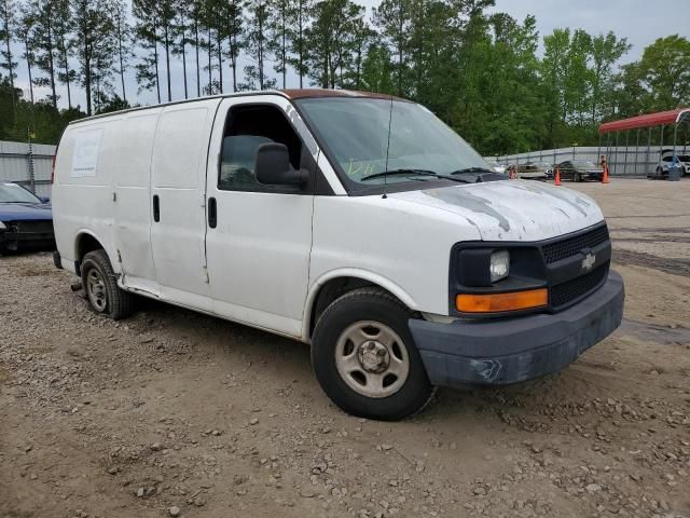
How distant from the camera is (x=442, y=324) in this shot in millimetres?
3141

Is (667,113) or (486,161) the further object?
(667,113)

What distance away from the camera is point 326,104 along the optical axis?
4.05 metres

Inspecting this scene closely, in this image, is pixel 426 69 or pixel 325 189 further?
pixel 426 69

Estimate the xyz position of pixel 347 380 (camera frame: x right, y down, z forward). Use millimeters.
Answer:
(17, 745, 3584)

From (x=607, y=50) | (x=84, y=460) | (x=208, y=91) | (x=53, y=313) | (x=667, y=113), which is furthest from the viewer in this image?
(x=607, y=50)

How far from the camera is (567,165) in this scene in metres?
35.5

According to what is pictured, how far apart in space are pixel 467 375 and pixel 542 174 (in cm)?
3540

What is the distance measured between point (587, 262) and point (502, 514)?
5.27 feet

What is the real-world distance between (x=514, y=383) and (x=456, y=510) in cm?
73

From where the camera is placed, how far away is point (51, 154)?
19672 mm

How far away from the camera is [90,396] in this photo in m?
4.10

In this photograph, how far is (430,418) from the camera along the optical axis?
11.9 ft

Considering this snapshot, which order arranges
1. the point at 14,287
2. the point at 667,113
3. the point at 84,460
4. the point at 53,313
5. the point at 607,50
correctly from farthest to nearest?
the point at 607,50 > the point at 667,113 > the point at 14,287 > the point at 53,313 > the point at 84,460

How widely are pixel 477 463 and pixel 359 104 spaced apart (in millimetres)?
2543

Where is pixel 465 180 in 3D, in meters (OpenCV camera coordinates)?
(0.81, -0.53, 3.92)

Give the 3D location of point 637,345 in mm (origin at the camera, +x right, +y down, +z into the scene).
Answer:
(2417, 717, 4820)

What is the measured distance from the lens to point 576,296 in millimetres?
3539

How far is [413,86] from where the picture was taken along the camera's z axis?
52.7 m

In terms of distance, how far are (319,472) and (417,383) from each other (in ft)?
2.38

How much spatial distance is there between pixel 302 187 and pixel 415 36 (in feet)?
171

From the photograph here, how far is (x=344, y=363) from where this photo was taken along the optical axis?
358cm

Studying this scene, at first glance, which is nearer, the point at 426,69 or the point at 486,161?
the point at 486,161
